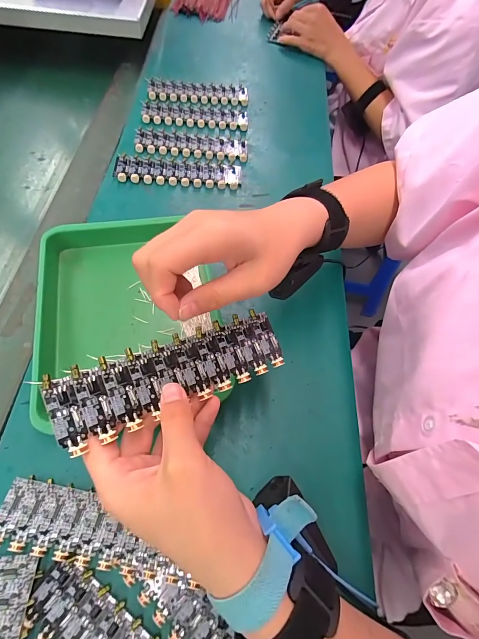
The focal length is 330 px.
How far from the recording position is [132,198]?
16.24 inches

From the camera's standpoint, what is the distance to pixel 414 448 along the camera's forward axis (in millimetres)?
208

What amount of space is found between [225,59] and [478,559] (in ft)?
2.372

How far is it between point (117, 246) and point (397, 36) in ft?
1.856

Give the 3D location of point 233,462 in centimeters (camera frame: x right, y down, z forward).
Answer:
(-0.5, 12.2, 28.4)

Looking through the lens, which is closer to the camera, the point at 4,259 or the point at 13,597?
the point at 13,597

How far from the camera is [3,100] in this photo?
1.706 ft

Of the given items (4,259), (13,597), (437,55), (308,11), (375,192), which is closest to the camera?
(13,597)

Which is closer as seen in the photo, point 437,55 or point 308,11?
point 437,55

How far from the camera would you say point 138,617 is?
224 millimetres

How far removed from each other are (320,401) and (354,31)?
0.711 metres

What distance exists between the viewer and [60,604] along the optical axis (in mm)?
221

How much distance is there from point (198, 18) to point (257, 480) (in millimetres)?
821

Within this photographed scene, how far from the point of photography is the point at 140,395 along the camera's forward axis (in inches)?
7.98

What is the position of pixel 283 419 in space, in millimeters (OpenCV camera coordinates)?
(41, 93, 306)

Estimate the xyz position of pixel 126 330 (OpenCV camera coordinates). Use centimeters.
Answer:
(-11.1, 1.1, 32.4)

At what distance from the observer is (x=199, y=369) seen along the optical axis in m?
0.223

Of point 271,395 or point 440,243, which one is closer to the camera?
point 440,243

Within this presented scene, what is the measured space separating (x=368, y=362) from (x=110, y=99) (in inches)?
21.44

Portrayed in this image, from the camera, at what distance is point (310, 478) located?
27.9 centimetres

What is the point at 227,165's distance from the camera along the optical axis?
0.459 metres

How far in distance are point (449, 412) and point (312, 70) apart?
64.7 cm

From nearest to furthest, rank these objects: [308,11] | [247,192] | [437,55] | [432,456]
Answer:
1. [432,456]
2. [247,192]
3. [437,55]
4. [308,11]
